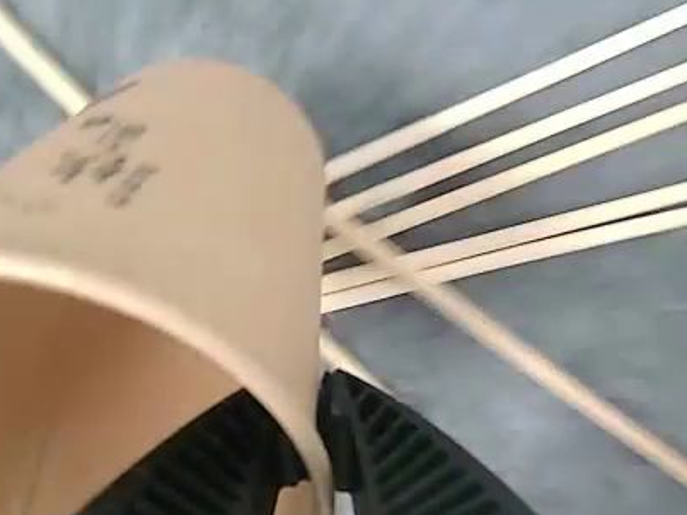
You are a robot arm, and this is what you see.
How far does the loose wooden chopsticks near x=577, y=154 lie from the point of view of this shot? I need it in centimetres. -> Approx. 22.8 cm.
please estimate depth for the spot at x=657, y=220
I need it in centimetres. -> Approx. 23.5 cm.
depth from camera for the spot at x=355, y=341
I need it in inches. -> Approx. 9.5 in.
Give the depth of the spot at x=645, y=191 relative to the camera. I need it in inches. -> Approx. 9.3 in.
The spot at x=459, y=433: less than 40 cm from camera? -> Yes.
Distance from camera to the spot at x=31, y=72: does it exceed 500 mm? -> No.
